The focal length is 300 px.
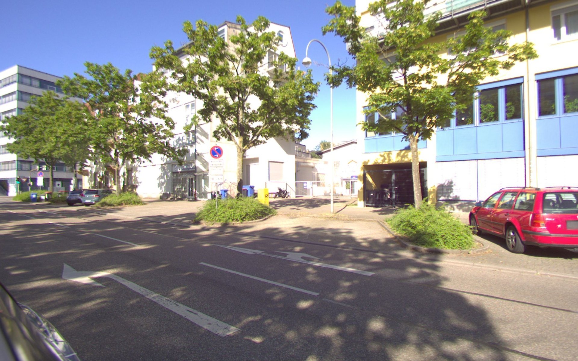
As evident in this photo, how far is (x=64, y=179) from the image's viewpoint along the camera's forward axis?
74.1 metres

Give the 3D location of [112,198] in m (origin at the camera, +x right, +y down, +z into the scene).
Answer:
(-14.22, 1.51, 24.85)

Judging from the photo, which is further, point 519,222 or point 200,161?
point 200,161

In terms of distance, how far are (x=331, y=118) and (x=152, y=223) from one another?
9728 mm

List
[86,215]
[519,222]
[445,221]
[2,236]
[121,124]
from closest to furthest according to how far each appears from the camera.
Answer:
1. [519,222]
2. [445,221]
3. [2,236]
4. [86,215]
5. [121,124]

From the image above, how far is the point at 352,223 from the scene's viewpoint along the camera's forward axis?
12.5m

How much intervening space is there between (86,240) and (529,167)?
56.0 ft

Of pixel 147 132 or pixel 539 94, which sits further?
pixel 147 132

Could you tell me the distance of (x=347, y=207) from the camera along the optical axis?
18.2 meters

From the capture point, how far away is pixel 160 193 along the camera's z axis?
33995mm

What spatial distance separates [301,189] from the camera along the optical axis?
38.2m

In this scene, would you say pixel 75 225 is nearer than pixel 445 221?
No

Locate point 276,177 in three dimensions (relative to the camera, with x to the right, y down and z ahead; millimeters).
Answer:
(-868, -251, 32109)

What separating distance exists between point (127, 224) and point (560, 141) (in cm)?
1899

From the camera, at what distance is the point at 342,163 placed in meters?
42.9

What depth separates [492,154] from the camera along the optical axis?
13.9m

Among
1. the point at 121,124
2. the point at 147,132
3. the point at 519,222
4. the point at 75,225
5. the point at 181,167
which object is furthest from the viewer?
the point at 181,167

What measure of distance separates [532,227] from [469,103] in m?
4.91

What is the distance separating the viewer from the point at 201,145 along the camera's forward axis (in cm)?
2967

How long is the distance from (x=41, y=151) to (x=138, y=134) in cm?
1752

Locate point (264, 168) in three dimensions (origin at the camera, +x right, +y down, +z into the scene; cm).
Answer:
(-200, -107, 3064)

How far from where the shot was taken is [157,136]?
93.3 feet

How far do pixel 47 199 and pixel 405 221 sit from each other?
41544 mm
